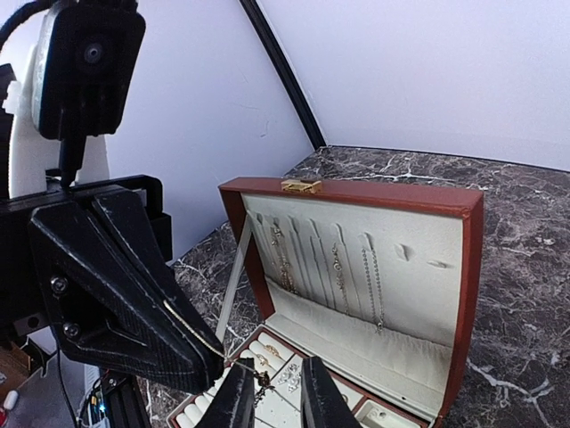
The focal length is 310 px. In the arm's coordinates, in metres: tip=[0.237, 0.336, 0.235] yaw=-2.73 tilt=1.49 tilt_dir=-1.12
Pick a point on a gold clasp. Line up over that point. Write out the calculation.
Gold clasp: pixel (302, 186)
Where the gripper would land: below the picture
Gap right in the picture ≈ 0.016 m
Gap up in the picture ≈ 0.132 m
Picture right, in the arm's axes = (cos(yaw), sin(yaw)) = (cos(-2.73), sin(-2.73)) = (-0.916, -0.400)
Picture up, in the arm's axes = (-sin(yaw), cos(yaw)) = (0.400, -0.916)
Move = gap right * picture right + gap up * picture up = 0.016 * (-0.916, -0.400) + 0.132 * (0.400, -0.916) = (0.038, -0.127) m
Goal = tip + move = (0.237, 0.336) + (0.038, -0.127) = (0.275, 0.209) m
Length of the move = sqrt(0.038^2 + (-0.127)^2) = 0.133 m
Lined up to begin with (within 0.02 m)? 0.133 >= 0.02, so no
